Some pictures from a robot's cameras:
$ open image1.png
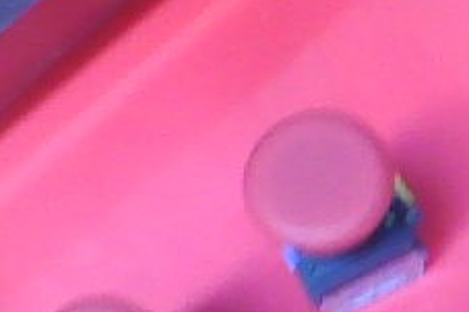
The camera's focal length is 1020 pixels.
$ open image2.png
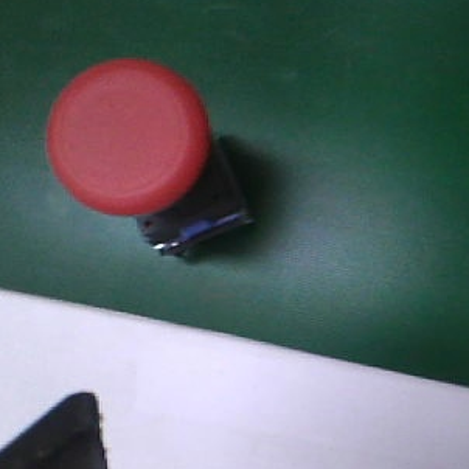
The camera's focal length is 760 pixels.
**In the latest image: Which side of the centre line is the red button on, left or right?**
left

